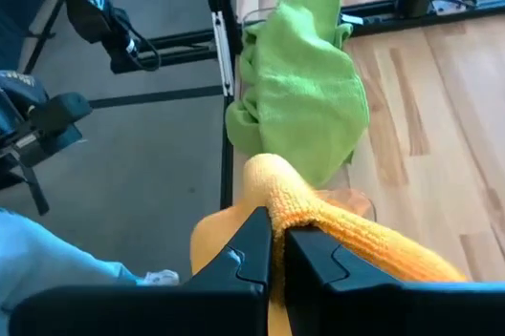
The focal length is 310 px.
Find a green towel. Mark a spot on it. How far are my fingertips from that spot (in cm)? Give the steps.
Where the fingertips would meet: pixel (279, 223), depth ≈ 10.9 cm
Green towel: pixel (298, 118), depth ≈ 41.4 cm
Forward = object depth - fingertip depth = 41.4 - 10.9 = 30.5 cm
Right of the fingertips ≈ 5.5 cm
Down from the fingertips ≈ -8.7 cm
Total distance = sqrt(forward^2 + right^2 + down^2) = sqrt(30.5^2 + 5.5^2 + (-8.7)^2) = 32.2 cm
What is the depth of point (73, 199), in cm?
172.2
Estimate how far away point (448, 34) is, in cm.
58.6
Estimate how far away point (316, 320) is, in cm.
6.7
